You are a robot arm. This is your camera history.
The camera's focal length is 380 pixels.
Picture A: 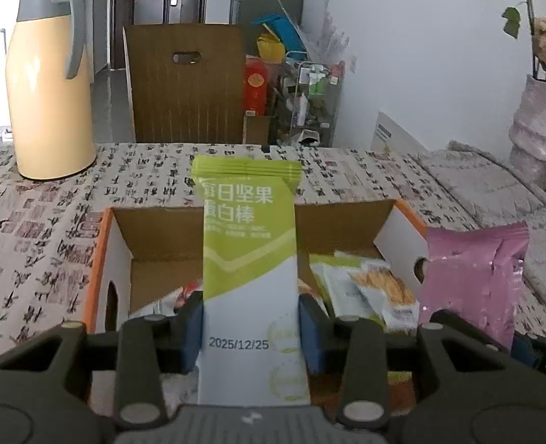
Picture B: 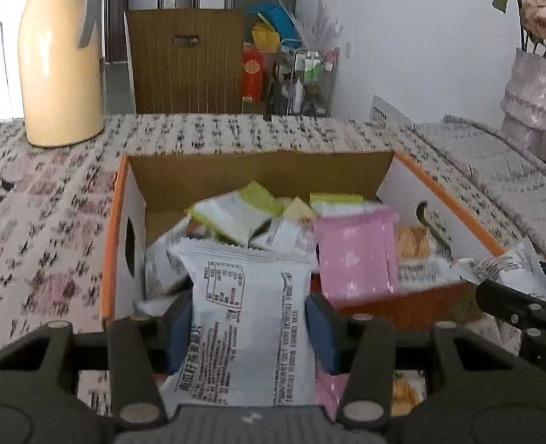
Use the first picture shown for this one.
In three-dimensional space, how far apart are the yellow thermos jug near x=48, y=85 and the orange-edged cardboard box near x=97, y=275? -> around 33.7 cm
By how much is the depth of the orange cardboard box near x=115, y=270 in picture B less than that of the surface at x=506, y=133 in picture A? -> 62.4 cm
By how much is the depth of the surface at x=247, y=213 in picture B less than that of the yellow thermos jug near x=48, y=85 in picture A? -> 11.2 cm
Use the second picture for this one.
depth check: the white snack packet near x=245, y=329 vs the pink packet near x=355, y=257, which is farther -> the pink packet
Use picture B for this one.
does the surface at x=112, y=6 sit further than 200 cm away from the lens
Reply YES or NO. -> YES
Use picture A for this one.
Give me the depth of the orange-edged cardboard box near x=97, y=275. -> around 27.6 cm
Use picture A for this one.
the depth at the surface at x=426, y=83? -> around 123.3 cm
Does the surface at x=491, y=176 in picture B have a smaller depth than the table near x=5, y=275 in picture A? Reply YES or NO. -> NO
